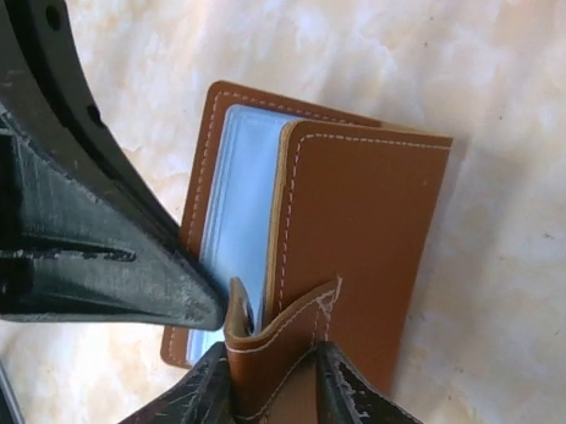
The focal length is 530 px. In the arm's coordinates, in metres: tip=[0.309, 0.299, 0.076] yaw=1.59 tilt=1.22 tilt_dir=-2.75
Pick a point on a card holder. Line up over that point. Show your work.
Card holder: at (352, 171)
Going straight down, the gripper lands at: (387, 359)
Offset right in the picture: about 0.029 m (measured parallel to the ground, though from here the point appears left of the landing spot)
Offset up in the picture: about 0.045 m
Picture right, in the arm's axes = (cos(yaw), sin(yaw)) = (cos(1.59), sin(1.59)) = (-0.019, 1.000)
Picture up, in the arm's axes = (-sin(yaw), cos(yaw)) = (-1.000, -0.019)
Move = offset right * picture right + offset up * picture up = 0.029 * (-0.019, 1.000) + 0.045 * (-1.000, -0.019) = (-0.046, 0.028) m
Target = tip + move = (0.309, 0.299) + (-0.046, 0.028) = (0.263, 0.327) m
Distance to move = sqrt((-0.046)^2 + 0.028^2) = 0.054 m
Lined up to begin with (within 0.02 m)? 0.054 >= 0.02, so no
